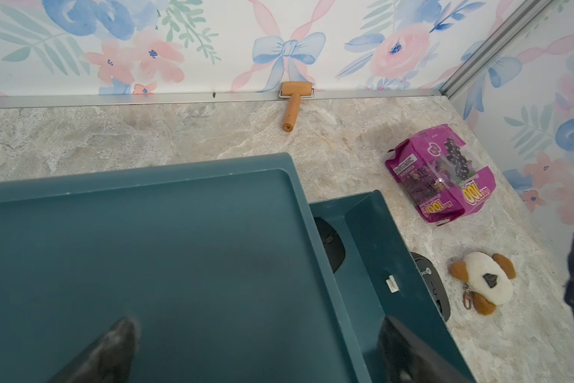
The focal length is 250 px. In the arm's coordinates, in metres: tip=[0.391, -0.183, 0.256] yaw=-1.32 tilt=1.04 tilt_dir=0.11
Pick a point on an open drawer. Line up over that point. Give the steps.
Open drawer: pixel (368, 227)
Where the gripper would land: (249, 330)
Error right in the image ≈ 0.168 m
Error up in the image ≈ 0.110 m
Image right, in the arm's axes = (cos(yaw), sin(yaw)) = (cos(-1.32), sin(-1.32)) = (0.248, -0.969)
Image up, in the arm's axes = (-sin(yaw), cos(yaw)) = (0.969, 0.248)
Move = error right × image right + error up × image up = 0.168 × (0.248, -0.969) + 0.110 × (0.969, 0.248) = (0.148, -0.136) m
Target = tip + move = (0.391, -0.183) + (0.148, -0.136) = (0.539, -0.319) m
Distance to move = √(0.148² + (-0.136)²) = 0.201 m
Lined up before moving (within 0.02 m)? 0.201 ≥ 0.02, so no
